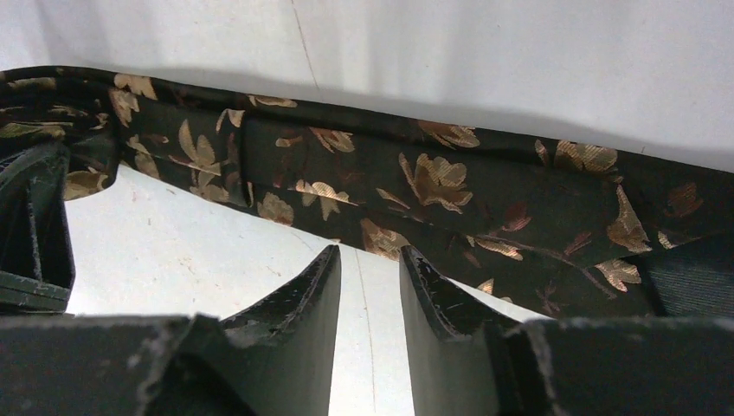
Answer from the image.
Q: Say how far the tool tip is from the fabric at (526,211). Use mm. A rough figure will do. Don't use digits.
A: Sixty-three millimetres.
